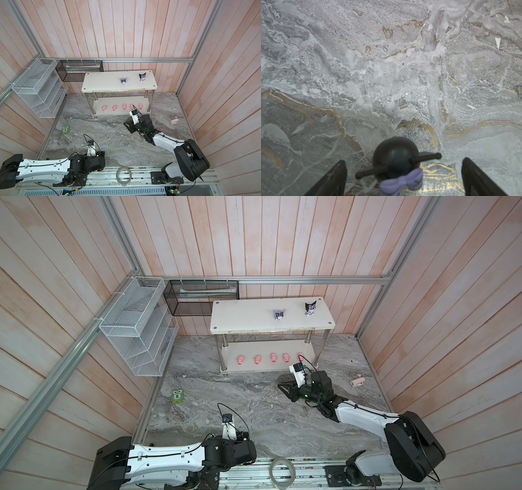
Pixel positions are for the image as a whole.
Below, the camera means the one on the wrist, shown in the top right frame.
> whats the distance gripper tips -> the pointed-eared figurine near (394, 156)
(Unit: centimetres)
1.2 centimetres
